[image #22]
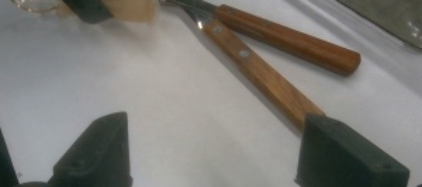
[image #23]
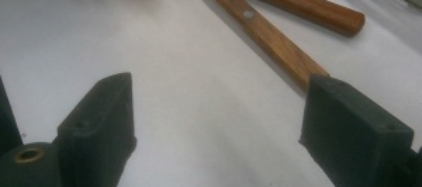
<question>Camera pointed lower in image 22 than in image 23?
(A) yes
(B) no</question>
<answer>B</answer>
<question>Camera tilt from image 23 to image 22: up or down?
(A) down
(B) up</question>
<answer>B</answer>
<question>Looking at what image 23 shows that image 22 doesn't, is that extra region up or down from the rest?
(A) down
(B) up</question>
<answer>A</answer>
